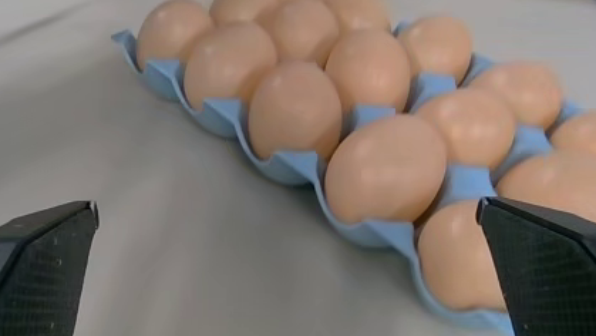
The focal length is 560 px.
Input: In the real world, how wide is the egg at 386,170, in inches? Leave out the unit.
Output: 1.8
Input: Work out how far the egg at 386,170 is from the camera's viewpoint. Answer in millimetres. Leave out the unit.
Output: 214
